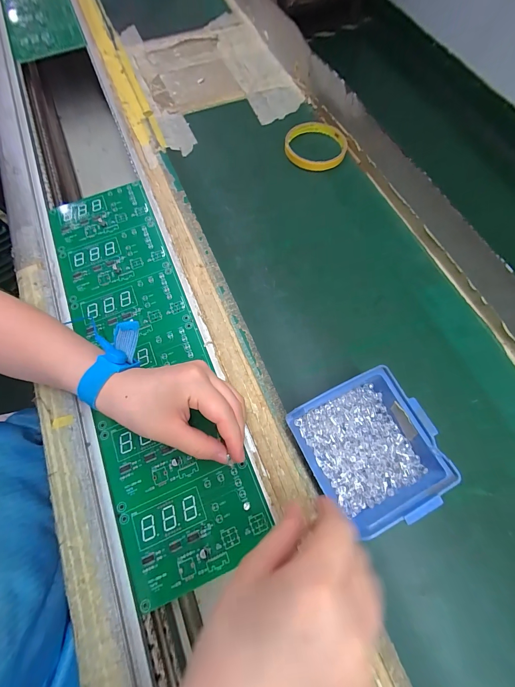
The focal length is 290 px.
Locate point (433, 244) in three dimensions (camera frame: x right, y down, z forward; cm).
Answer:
(20.3, -11.4, 33.5)

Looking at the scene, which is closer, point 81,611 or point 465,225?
point 81,611

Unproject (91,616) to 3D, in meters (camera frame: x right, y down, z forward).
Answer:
(-0.130, 0.213, 0.227)

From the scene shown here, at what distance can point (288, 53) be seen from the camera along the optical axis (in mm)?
464

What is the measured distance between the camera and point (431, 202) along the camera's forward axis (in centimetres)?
31.4

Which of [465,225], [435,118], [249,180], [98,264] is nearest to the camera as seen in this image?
[465,225]

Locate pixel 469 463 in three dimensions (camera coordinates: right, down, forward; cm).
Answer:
(19.1, 10.8, 26.2)

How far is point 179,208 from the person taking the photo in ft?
1.231

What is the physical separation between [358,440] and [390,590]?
114mm

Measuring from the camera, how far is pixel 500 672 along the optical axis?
0.692 feet

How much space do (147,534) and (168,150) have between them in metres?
0.479

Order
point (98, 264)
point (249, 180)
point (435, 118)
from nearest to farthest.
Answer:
point (98, 264), point (249, 180), point (435, 118)

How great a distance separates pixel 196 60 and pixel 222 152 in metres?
0.260

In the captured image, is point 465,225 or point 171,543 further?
point 465,225

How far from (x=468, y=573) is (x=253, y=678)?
0.678ft

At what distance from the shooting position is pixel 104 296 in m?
0.340

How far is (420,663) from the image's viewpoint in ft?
0.697

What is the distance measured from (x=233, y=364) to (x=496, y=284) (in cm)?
26.9

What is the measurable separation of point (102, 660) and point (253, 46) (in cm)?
84.4

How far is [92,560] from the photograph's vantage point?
239 mm

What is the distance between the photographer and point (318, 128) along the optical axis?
0.420 meters

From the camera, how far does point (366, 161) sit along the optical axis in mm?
386
